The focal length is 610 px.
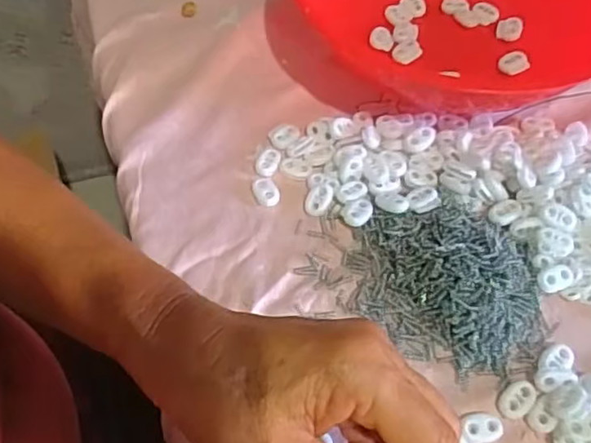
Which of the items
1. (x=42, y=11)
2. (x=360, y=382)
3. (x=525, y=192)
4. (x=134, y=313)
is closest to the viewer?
(x=360, y=382)

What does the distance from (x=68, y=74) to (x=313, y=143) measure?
627mm

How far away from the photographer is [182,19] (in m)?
0.50

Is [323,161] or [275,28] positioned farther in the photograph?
[275,28]

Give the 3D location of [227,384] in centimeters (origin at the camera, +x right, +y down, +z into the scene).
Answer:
(-2.5, 6.0, 22.2)

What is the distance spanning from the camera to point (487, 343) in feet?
1.10

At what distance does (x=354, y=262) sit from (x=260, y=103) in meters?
0.15

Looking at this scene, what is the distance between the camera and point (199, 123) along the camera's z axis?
0.44m

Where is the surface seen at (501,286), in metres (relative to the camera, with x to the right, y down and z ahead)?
(0.117, 0.037, 0.343)

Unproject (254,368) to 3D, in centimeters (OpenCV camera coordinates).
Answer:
(-1.5, 5.4, 22.3)

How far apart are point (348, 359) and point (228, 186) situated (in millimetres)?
214

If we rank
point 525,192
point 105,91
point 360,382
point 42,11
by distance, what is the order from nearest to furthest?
point 360,382
point 525,192
point 105,91
point 42,11

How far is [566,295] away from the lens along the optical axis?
35.7 cm

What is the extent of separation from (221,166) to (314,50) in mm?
134

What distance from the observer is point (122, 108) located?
442 millimetres

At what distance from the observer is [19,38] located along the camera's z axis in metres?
0.85

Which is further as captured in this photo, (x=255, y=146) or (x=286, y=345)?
(x=255, y=146)

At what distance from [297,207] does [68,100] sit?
673 millimetres

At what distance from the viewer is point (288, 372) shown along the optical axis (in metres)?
0.22

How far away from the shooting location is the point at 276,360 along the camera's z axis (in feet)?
0.73

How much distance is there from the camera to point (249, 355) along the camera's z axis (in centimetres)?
22.7

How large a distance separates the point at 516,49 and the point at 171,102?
267 mm

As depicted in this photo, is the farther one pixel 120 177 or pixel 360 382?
pixel 120 177
